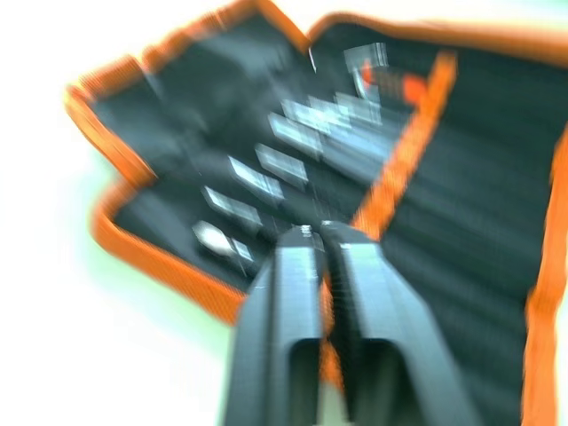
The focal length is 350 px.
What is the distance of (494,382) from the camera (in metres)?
0.106

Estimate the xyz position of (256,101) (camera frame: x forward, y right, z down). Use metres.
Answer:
(0.186, -0.014, -0.058)

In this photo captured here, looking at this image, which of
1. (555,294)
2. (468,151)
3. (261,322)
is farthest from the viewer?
(468,151)

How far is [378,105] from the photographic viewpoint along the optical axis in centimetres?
19.1

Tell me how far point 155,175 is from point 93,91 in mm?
51

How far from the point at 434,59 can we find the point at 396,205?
114 mm

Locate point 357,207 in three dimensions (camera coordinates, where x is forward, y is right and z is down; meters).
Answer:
(0.148, 0.031, -0.001)

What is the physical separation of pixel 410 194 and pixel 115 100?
143mm

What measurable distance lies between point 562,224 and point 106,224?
0.179m

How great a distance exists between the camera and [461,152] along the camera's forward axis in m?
0.168

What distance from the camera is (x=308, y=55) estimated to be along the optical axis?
0.706 feet

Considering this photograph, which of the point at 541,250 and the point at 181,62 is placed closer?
the point at 541,250

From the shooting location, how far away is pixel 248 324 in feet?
0.208

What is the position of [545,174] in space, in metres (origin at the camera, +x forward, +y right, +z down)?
(0.156, 0.120, -0.016)

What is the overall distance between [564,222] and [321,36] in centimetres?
17.1

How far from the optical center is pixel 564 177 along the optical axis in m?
0.150

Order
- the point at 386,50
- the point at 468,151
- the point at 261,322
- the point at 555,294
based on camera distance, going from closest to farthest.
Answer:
the point at 261,322 < the point at 555,294 < the point at 468,151 < the point at 386,50

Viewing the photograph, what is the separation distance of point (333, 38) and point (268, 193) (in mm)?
133

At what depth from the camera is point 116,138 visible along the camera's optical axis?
15.0cm

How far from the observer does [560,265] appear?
0.127 metres

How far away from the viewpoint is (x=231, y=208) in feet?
0.473

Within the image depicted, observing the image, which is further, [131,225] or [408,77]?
[408,77]

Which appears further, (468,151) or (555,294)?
(468,151)
